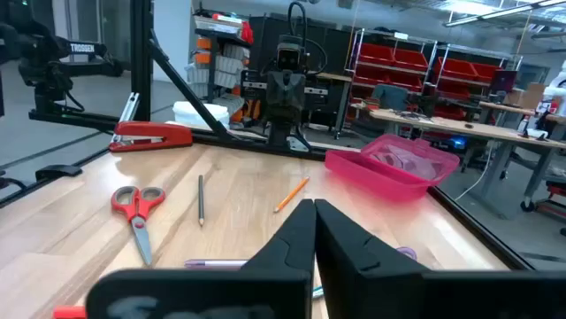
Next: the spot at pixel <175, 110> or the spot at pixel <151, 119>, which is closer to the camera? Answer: The spot at pixel <151, 119>.
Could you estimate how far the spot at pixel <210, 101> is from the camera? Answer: 2.76m.
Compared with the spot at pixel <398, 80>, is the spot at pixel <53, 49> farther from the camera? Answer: No.
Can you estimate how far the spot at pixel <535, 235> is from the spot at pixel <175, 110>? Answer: 3.19m.
